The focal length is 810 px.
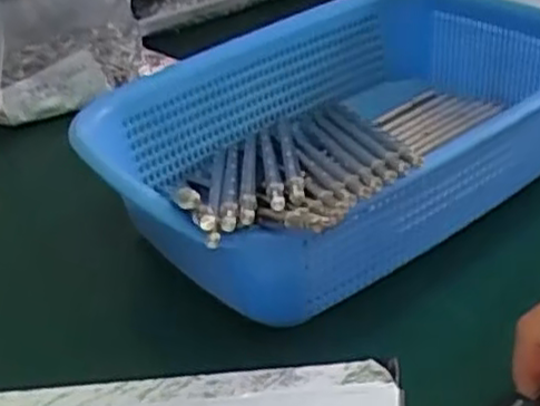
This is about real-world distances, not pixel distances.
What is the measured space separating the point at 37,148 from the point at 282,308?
0.962ft

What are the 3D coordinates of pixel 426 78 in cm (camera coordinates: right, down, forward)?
(11.1, -8.8, 56.7)

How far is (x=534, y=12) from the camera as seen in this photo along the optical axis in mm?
498

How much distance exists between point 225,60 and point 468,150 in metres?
0.19

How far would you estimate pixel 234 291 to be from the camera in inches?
15.60

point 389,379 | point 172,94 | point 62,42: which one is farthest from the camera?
point 62,42

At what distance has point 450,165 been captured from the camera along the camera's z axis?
38.7 cm

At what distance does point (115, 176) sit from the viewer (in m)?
0.41

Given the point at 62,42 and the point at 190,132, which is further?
the point at 62,42

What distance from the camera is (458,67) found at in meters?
0.56

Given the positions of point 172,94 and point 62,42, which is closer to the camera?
point 172,94

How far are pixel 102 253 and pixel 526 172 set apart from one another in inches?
11.57

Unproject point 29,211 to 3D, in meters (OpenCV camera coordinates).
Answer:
(-0.162, 0.006, 0.571)

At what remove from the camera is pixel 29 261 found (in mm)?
562

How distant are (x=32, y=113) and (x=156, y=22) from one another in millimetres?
153

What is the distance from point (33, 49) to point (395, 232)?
37.9cm

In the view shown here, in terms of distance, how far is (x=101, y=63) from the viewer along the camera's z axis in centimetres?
64.0

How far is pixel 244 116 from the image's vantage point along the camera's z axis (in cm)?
53.7

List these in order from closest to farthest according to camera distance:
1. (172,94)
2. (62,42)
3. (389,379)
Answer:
1. (389,379)
2. (172,94)
3. (62,42)

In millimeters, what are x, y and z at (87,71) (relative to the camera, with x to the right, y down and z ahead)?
(-133, -96, 621)

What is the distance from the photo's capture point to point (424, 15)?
21.72 inches

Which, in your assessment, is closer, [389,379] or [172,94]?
[389,379]

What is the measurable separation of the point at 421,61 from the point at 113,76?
0.24 m
